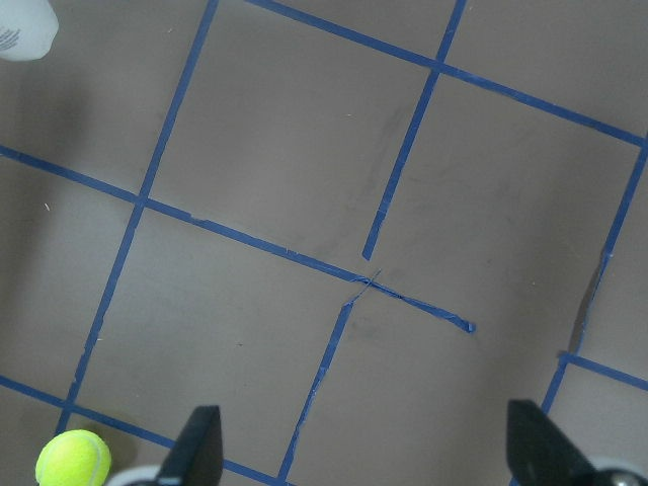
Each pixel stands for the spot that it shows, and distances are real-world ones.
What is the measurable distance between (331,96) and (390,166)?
0.10m

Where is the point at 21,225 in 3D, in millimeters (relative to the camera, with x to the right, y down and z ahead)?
(-321, -21, 496)

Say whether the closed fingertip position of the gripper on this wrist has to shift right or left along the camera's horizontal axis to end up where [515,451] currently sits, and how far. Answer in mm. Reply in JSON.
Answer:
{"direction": "right", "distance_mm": 44}

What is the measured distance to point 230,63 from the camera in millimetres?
488

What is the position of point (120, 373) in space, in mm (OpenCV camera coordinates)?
(-218, 137, 501)

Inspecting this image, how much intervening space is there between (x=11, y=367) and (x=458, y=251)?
492mm

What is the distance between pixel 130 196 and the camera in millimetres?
494

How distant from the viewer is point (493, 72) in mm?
485

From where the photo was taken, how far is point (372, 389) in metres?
0.50

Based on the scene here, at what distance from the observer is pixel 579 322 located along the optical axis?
493mm

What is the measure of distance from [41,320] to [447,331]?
432 mm

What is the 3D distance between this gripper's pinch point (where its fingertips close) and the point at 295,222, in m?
0.34

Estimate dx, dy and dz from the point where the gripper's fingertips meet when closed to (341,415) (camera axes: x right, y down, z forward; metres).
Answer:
(0.005, 0.124, 0.340)

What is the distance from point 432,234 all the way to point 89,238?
0.36 m

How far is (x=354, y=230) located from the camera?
493 mm

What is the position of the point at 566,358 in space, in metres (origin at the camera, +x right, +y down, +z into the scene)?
(0.255, 0.121, 0.495)

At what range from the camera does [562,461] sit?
0.11 metres

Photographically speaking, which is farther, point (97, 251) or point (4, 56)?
point (97, 251)

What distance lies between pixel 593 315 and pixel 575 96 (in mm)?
229

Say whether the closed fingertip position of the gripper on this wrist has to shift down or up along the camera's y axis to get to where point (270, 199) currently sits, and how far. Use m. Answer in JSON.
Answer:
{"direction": "up", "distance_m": 0.105}

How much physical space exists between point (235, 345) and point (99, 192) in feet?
0.71

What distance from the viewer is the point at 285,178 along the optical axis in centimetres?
49.2

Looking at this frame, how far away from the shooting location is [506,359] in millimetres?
496
